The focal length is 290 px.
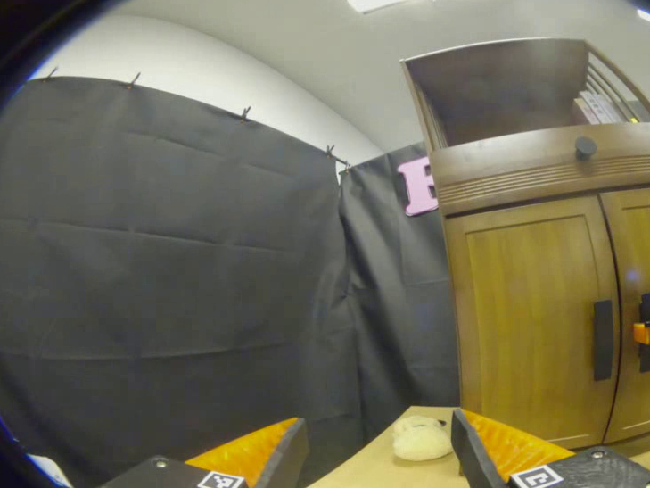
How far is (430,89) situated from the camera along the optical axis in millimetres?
790

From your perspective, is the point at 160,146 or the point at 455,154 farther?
the point at 160,146

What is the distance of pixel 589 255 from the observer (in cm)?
34.9

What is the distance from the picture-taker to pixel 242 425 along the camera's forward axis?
0.809 m

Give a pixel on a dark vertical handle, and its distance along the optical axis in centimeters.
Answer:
(603, 339), 29.3 centimeters

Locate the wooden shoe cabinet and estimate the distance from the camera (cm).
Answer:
(565, 160), 38.8 cm

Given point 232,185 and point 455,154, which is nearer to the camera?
point 455,154

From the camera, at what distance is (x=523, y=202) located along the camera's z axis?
0.440m

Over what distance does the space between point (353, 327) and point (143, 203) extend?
1.174 metres

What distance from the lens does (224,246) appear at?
1.038 m

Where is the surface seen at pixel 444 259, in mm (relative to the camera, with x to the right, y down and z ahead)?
(562, 74, 1260)

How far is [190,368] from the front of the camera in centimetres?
78.4

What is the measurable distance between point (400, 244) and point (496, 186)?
0.952 m

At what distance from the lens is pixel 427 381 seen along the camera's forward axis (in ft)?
3.803

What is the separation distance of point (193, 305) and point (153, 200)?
0.439m

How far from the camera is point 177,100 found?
1.025 m

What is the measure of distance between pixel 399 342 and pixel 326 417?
0.553m

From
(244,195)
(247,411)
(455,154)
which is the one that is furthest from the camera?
(244,195)

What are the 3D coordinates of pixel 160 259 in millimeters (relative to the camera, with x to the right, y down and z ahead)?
(-554, 41, 841)
